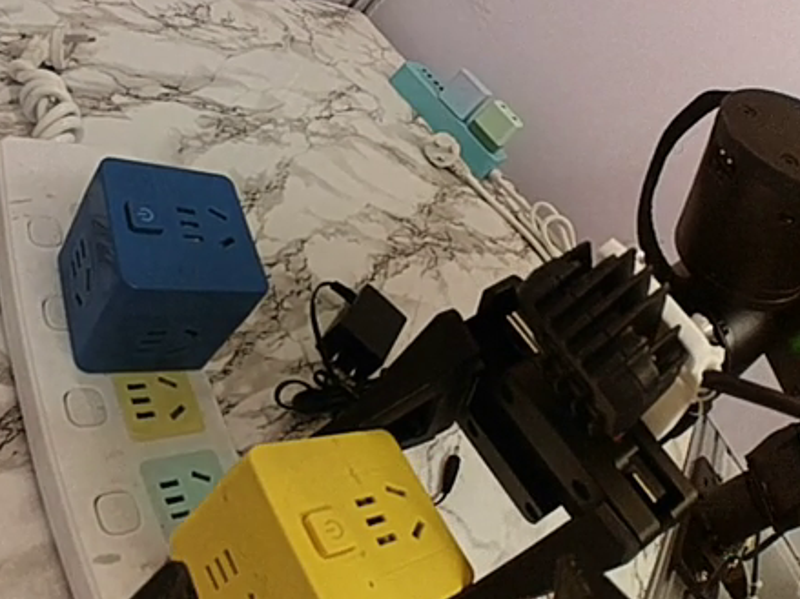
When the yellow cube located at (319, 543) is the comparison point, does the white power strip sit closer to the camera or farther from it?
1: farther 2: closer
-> 1
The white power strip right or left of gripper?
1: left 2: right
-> 1
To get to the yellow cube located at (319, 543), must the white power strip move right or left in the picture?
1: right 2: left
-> 1
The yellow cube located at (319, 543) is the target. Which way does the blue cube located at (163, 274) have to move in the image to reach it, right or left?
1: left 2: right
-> 2
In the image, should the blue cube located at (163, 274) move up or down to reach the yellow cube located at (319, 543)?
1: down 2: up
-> 1
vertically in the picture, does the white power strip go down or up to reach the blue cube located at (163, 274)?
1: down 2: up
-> 2
